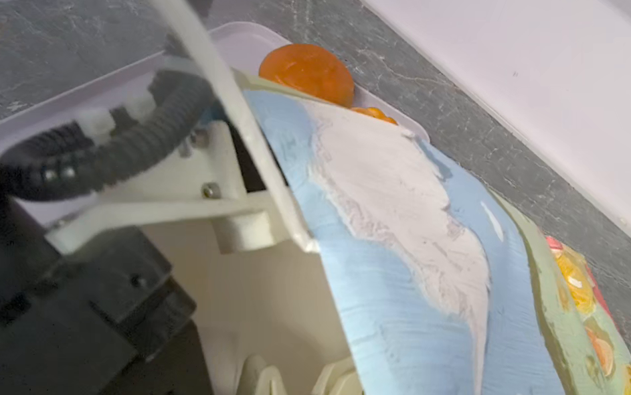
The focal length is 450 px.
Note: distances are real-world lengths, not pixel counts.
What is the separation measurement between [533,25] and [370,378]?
1.761 ft

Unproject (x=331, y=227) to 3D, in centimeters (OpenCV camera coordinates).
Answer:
(0.5, 0.7, 11.4)

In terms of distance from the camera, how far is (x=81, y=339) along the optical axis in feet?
0.37

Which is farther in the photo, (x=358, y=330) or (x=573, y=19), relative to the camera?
(x=573, y=19)

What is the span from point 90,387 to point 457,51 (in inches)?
23.46

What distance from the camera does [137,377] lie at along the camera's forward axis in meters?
0.13

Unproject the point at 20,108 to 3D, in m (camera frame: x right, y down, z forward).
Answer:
(-0.239, -0.065, 0.473)

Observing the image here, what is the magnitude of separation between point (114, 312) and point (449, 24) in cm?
59.3

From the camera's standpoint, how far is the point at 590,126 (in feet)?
1.57

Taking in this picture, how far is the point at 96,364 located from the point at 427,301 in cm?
7.8

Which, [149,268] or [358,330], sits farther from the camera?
[149,268]

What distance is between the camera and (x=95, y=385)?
11.4 cm

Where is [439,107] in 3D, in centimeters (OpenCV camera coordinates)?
(15.7, -10.3, 55.1)

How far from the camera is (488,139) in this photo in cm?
52.1

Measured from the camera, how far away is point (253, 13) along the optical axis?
62.6 cm

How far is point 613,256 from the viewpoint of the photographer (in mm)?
418

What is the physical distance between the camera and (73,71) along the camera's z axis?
512mm

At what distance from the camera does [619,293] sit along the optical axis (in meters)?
0.39

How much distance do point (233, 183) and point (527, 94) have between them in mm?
515

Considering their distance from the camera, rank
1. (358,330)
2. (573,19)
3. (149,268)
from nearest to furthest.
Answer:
1. (358,330)
2. (149,268)
3. (573,19)

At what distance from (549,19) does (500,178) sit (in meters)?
0.18

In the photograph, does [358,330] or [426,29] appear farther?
[426,29]

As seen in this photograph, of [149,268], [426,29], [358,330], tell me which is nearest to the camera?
[358,330]
